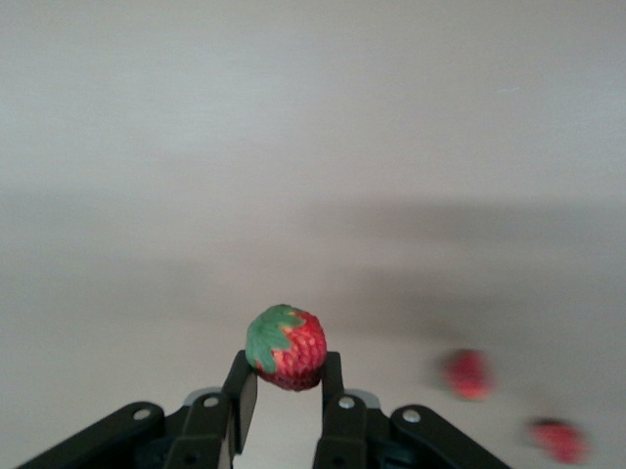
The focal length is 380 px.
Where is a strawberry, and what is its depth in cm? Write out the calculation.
Location: (286, 342)
Edge pixels: (247, 336), (325, 357)
Span in pixels = sqrt((325 - 247)^2 + (357 - 336)^2) = 81 px
True span: about 3.1 cm
Distance = focal length * true span / span in pixels = 380 * 3.1 / 81 = 14.5 cm
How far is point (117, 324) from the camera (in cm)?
34.7
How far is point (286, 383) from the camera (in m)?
0.142
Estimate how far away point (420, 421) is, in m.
0.105
